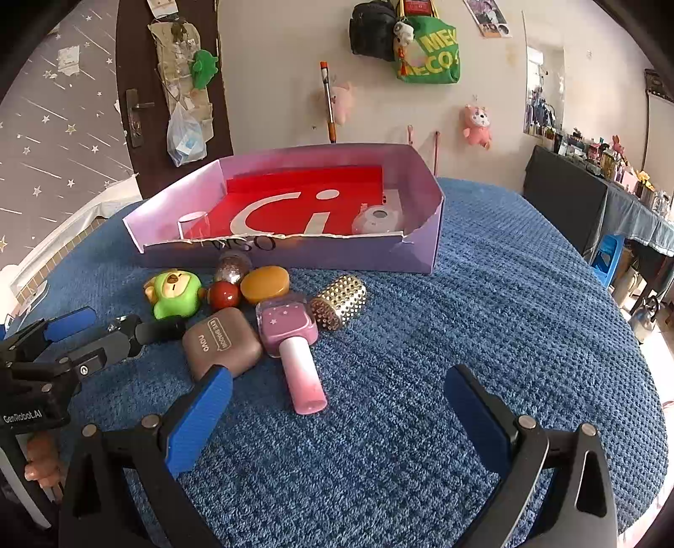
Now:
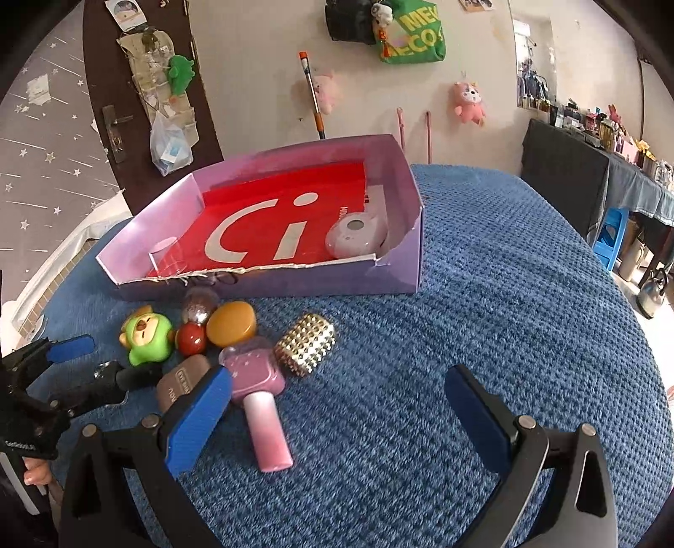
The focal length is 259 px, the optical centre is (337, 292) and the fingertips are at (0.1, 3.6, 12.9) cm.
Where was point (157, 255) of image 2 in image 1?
[184, 225]
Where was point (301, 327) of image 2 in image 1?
[338, 284]
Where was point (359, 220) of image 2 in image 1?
[382, 210]
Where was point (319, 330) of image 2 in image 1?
[355, 288]
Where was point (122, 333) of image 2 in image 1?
[149, 287]
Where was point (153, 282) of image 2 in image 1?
[186, 243]
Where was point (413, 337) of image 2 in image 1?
[430, 305]
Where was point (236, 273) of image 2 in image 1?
[276, 238]
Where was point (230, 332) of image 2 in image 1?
[266, 289]
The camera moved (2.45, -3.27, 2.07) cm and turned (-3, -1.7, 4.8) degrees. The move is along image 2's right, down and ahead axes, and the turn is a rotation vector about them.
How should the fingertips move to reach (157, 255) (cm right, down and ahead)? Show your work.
Same point in image 1: (184, 225)
Lens distortion: too large to triangulate
Depth ≈ 22.2 cm
Right of the camera ≈ -19.0 cm
Down from the camera ≈ -3.9 cm
From the fingertips = (right, down, depth) − fingertips = (-19.0, -3.9, 22.2) − (0.1, 3.6, 12.9) = (-19.1, -7.5, 9.3) cm
Is that point where the fingertips would close? no
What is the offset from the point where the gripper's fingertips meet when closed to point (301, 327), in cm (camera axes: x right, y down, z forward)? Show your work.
Same point in image 1: (338, 284)
Lens distortion: small
Without the rotation = (338, 284) rotated by (3, 1.7, -4.8) degrees = (344, 270)
Disparity in y = 270 − 327 = -57 px
Pixels from centre = 270 − 292 = -22 px
Depth = (focal length × move down − pixels from centre × move ahead) ÷ disparity = (259 × (-3.27) − (-22) × 2.07) ÷ (-57) = (-846.93 − (-45.54)) ÷ (-57) = -801.39 ÷ (-57) = 14.1 cm
Right of the camera = (x − centre x) × depth ÷ focal length = (301 − 337) × 14.1 ÷ 259 = -2.0 cm
Down from the camera = (y − centre y) × depth ÷ focal length = (327 − 292) × 14.1 ÷ 259 = 1.9 cm
From the fingertips = (right, down, depth) − fingertips = (-2.0, 1.9, 14.1) − (0.1, 3.6, 12.9) = (-2.1, -1.7, 1.2) cm
Is that point where the fingertips would close? no
